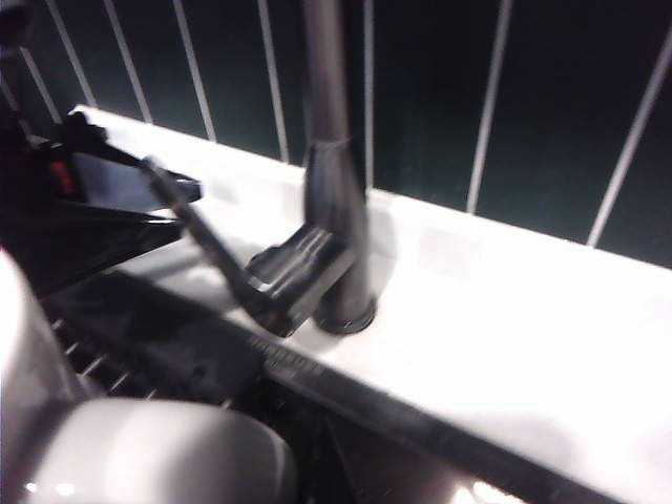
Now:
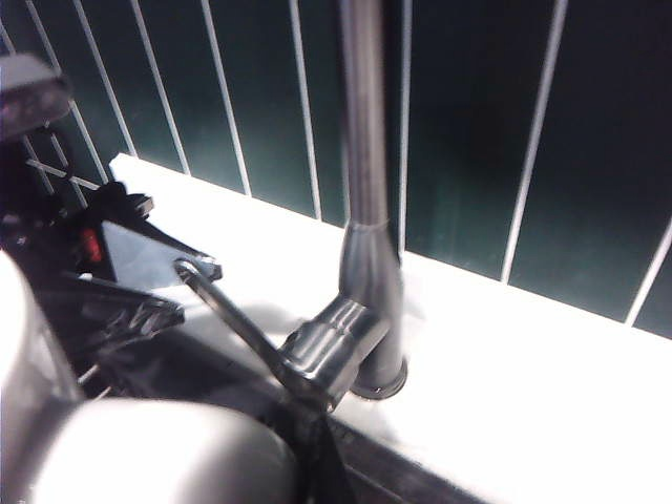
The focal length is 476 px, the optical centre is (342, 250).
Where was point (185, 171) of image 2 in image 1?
[146, 119]
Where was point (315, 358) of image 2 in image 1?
[279, 279]
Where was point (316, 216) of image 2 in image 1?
[282, 158]
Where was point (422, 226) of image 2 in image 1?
[389, 159]
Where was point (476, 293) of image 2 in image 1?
[443, 226]
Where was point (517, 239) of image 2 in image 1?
[482, 167]
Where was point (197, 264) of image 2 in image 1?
moved
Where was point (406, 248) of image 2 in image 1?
[374, 185]
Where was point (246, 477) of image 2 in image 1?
on the gripper
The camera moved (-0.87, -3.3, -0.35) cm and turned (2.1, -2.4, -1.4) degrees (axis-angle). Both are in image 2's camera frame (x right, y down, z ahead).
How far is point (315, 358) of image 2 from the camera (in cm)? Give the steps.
In image 1: (279, 279)
Lens distortion: small
Without the rotation = (279, 279) rotated by (-2.1, 2.4, 1.4) degrees = (298, 295)
Shift in y = 295 − 358 = -63 px
Pixels from centre = 295 − 250 = 45 px
Depth = (focal length × move down − pixels from centre × move ahead) ÷ shift = (476 × (-3.3) − 45 × (-0.35)) ÷ (-63) = (-1570.8 − (-15.75)) ÷ (-63) = -1555.05 ÷ (-63) = 24.7 cm
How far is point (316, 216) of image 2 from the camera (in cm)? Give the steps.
In image 1: (282, 158)
Lens distortion: small
Without the rotation = (282, 158) rotated by (-2.1, 2.4, 1.4) degrees = (305, 175)
Shift in y = 175 − 216 = -41 px
Pixels from centre = 175 − 250 = -75 px
Depth = (focal length × move down − pixels from centre × move ahead) ÷ shift = (476 × (-3.3) − (-75) × (-0.35)) ÷ (-41) = (-1570.8 − 26.25) ÷ (-41) = -1597.05 ÷ (-41) = 39.0 cm
